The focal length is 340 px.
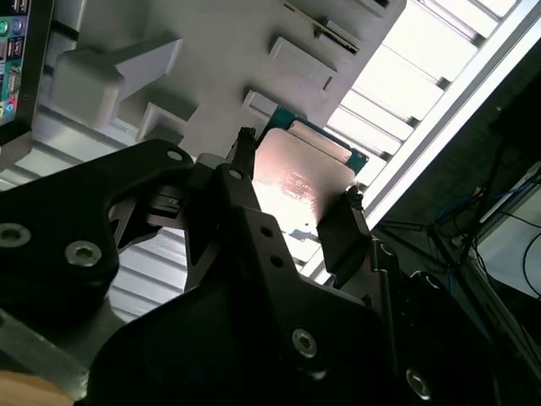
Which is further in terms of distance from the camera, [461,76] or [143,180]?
[461,76]

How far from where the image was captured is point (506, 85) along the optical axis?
1.091 metres

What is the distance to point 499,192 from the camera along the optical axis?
109.8 centimetres

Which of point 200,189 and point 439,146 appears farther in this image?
point 439,146

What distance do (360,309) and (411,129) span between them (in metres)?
0.271

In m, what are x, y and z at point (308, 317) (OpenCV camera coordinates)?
(0.008, 0.024, 0.069)

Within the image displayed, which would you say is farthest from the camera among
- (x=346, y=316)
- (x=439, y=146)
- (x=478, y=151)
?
(x=478, y=151)

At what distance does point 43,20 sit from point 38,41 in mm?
18

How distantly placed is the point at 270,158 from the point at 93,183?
7.3cm

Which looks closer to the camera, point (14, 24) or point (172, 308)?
point (172, 308)

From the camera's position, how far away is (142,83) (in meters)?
0.229

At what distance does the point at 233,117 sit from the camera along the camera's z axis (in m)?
0.306

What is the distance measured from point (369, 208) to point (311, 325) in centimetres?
31.0

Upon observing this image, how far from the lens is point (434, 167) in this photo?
125.4cm

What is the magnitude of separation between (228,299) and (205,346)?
0.013m

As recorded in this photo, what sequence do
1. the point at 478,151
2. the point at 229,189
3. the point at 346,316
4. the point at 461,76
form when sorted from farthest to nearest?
the point at 478,151, the point at 461,76, the point at 229,189, the point at 346,316

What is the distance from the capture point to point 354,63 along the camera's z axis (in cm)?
27.7

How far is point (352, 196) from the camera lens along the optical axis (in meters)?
0.145

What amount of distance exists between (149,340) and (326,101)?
27.2cm

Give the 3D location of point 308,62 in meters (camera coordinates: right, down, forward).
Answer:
(0.032, -0.112, 0.268)

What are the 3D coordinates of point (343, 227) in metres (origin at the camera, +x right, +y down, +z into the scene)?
(0.031, 0.011, 0.138)

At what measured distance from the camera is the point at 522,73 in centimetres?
107.0

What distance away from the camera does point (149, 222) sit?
10.2 cm
